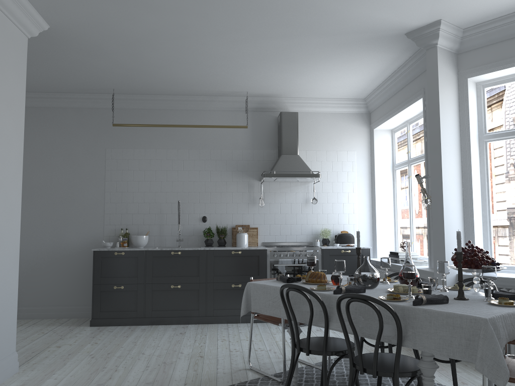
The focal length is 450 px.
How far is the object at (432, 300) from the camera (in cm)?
265.6
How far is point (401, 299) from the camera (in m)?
2.82
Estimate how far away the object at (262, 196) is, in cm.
686.6
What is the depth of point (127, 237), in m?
6.62
